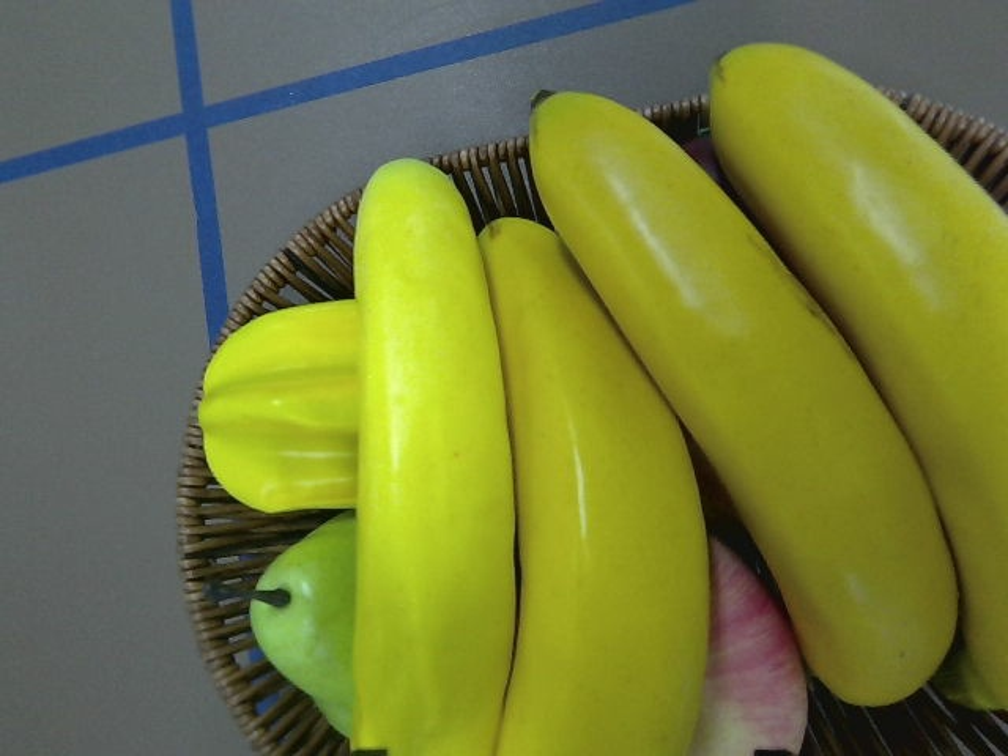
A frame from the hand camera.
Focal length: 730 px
Prompt: If someone blew on the basket at 229,542 from the side facing away from the middle of the photo, which way would it drift in the image, right or left?
Response: right

Prompt: Suppose a fan blew on the basket at 229,542 from the side that faces away from the centre of the picture. Which way would it get pushed, right or left?
Response: right

